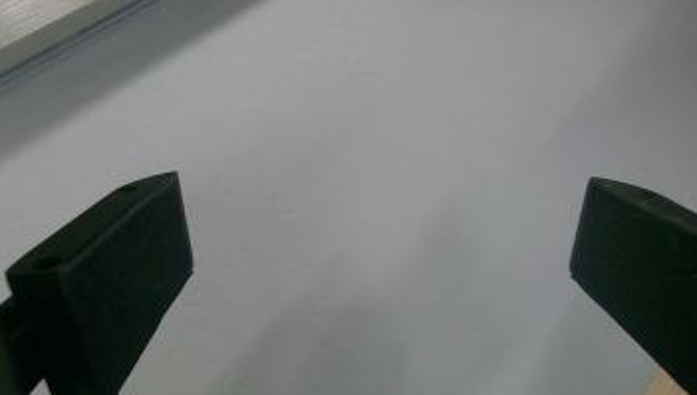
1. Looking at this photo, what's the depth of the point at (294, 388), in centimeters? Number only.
12.6
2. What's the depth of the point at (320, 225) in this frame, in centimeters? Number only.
15.6
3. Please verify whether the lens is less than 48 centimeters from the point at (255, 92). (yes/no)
yes
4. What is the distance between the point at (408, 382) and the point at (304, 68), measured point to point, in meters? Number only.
0.141
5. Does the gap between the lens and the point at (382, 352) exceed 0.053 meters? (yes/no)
yes
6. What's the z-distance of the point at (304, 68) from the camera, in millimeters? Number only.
200
